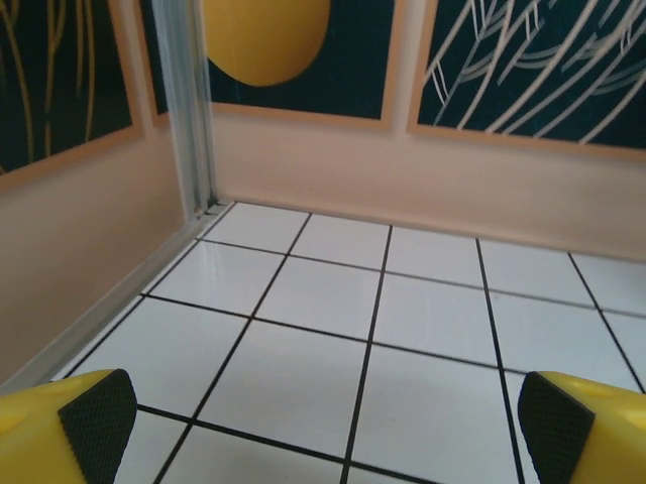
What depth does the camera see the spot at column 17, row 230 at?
About 0.305 m.
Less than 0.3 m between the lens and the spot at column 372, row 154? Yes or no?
No.
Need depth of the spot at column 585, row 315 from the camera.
About 0.355 m.
